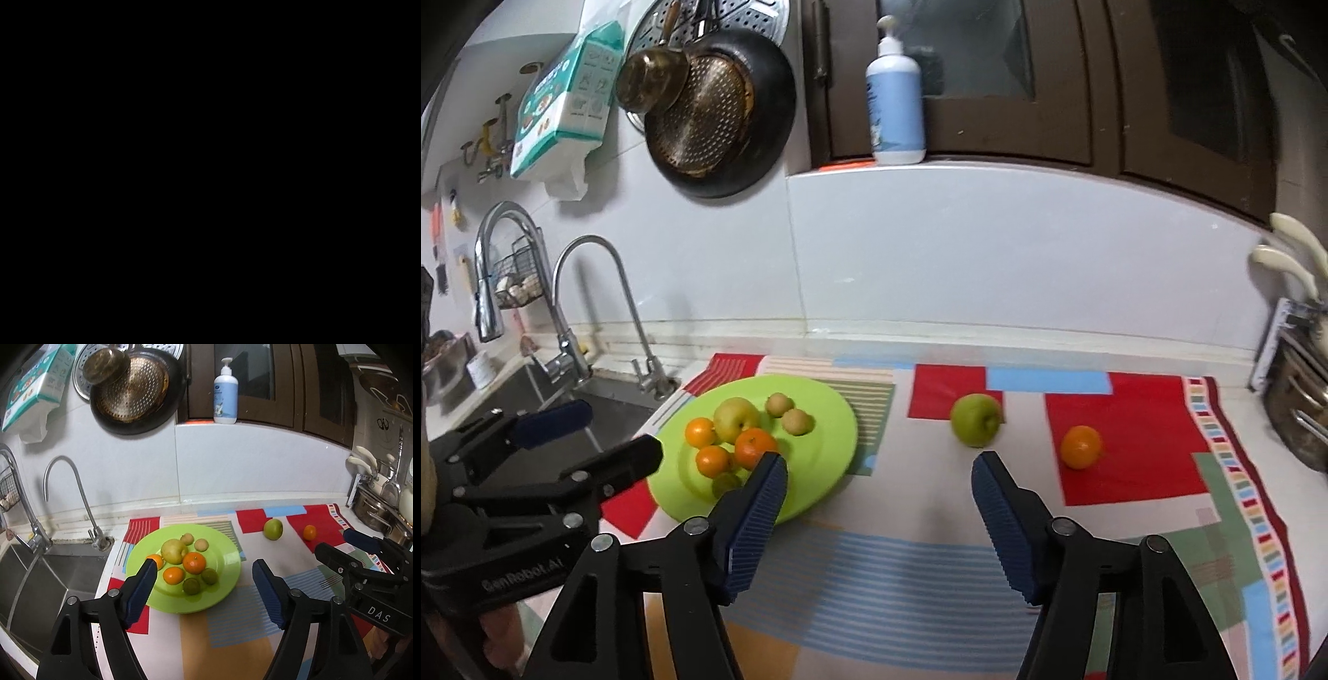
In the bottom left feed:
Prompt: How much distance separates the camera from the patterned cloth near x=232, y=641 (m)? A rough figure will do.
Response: 0.18 meters.

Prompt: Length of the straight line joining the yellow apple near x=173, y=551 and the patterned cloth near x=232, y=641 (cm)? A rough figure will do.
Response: 18 centimeters.

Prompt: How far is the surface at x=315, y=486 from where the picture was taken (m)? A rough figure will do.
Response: 0.46 meters.

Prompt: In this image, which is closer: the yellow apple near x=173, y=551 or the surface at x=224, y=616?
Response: The surface at x=224, y=616.

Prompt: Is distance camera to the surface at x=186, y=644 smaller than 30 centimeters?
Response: Yes.

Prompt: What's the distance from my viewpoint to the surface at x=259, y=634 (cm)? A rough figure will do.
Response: 18 centimeters.

